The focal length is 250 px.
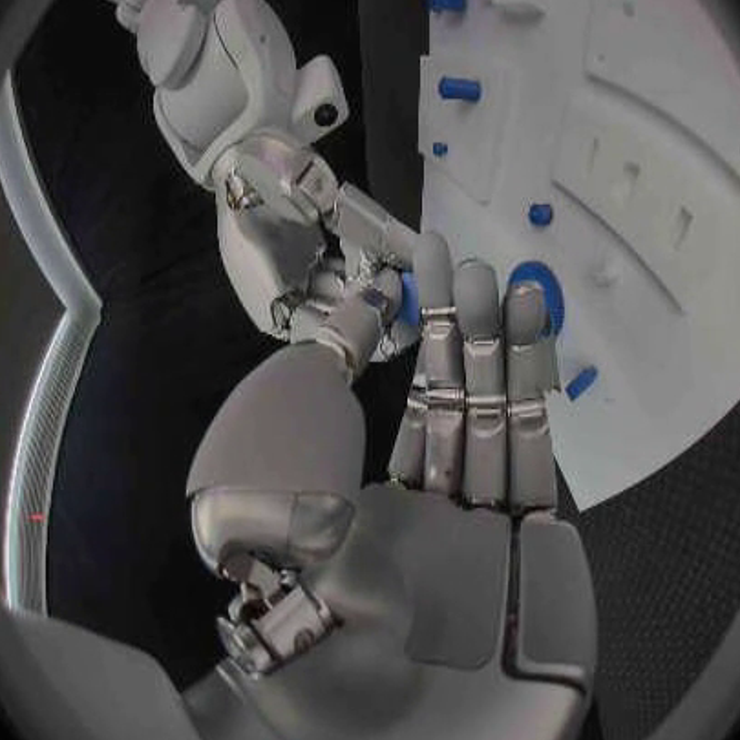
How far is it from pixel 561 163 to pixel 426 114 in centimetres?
19.6

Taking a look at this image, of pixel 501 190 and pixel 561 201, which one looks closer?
pixel 561 201

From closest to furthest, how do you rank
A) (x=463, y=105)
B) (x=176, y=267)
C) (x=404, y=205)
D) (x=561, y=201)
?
(x=561, y=201) → (x=463, y=105) → (x=404, y=205) → (x=176, y=267)

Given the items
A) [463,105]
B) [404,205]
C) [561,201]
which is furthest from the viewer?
[404,205]

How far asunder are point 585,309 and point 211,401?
0.97 m

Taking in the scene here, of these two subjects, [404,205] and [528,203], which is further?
[404,205]

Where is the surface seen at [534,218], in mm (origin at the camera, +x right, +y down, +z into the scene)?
(121, -87, 145)

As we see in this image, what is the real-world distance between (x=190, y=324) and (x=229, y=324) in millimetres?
227

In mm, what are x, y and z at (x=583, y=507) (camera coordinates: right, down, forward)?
(190, 105, 164)

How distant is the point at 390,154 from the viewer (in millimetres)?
437

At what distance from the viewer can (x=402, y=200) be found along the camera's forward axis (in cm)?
44.6

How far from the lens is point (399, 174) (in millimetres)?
425

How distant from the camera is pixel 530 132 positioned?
0.423 ft

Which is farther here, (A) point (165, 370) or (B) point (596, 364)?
(A) point (165, 370)

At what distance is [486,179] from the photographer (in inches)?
7.44

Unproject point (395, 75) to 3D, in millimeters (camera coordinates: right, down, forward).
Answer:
(39, -395, 301)

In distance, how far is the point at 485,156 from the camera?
178 mm

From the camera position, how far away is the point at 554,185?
5.07 inches

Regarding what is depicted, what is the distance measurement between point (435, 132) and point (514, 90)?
12.6 cm

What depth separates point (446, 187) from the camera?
27.5 centimetres

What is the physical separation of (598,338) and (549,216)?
8.1 centimetres

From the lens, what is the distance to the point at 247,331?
35.39 inches

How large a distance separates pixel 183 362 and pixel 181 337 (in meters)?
0.13
